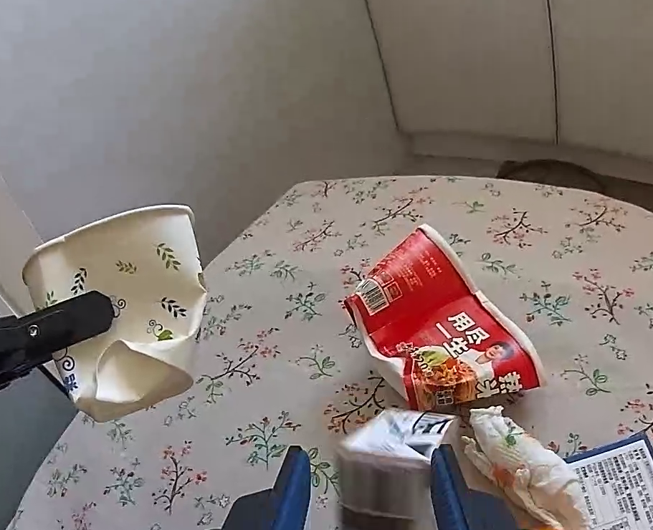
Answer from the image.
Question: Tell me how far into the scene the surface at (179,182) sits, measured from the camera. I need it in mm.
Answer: 625

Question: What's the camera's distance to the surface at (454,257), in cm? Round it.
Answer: 31

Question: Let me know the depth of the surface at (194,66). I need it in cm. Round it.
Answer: 60

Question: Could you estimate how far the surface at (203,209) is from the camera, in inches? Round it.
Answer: 26

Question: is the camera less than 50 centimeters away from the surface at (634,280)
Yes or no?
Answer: yes

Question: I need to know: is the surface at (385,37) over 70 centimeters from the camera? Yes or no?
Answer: yes

